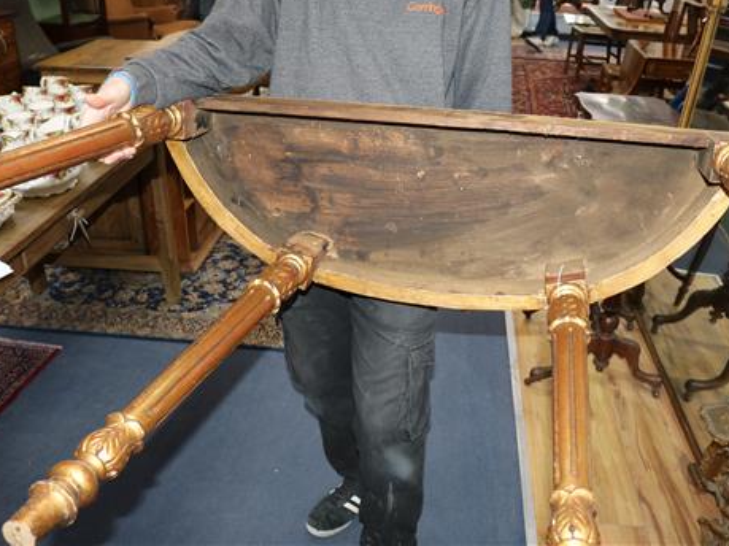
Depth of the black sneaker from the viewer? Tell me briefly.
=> 265cm, roughly.
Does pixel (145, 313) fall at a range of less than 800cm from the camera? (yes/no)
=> Yes
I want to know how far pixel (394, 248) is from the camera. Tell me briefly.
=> Pixel (394, 248) sits about 187cm away.
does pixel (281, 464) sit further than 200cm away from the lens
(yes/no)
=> Yes
